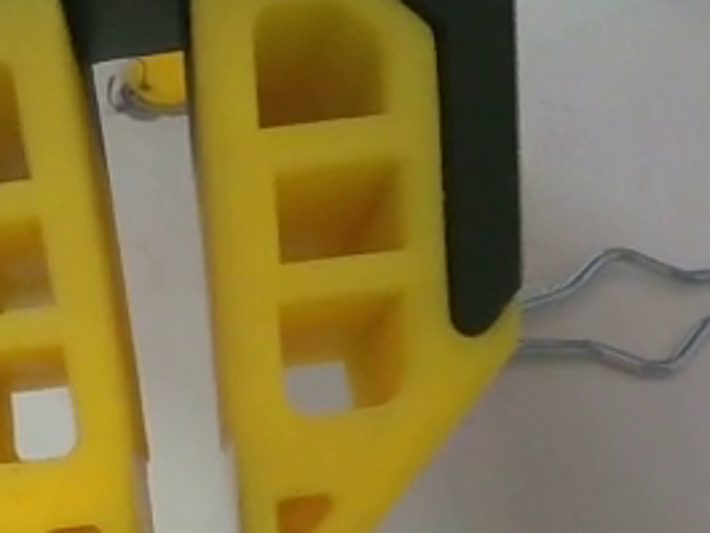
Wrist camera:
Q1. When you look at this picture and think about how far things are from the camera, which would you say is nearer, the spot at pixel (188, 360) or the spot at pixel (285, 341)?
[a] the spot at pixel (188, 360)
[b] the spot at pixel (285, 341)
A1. b

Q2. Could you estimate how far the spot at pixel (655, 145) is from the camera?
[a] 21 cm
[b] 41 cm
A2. b

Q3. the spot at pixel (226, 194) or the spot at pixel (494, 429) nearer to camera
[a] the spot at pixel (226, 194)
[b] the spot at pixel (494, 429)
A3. a

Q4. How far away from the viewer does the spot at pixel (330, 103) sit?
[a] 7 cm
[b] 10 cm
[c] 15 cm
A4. b

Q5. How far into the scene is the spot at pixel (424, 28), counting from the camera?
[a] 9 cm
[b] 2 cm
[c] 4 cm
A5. a

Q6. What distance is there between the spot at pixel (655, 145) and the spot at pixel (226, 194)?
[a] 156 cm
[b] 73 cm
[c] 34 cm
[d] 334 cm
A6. c

